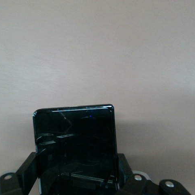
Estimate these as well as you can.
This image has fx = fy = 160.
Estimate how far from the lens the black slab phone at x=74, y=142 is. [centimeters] 13.2
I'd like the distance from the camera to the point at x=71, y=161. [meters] 0.132
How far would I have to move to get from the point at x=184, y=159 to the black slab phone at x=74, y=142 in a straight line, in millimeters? 173
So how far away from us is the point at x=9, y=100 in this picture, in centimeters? 18.6
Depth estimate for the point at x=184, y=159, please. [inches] 8.8
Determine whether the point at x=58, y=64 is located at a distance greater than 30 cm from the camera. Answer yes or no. No
